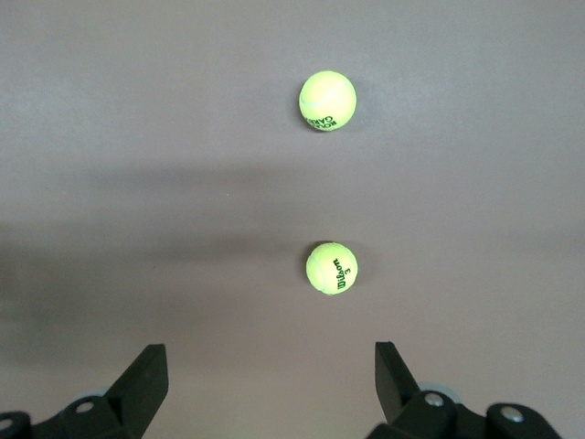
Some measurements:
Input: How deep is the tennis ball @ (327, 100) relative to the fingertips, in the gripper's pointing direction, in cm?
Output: Around 26 centimetres to go.
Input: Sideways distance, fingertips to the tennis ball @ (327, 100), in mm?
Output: Close to 51 millimetres right.
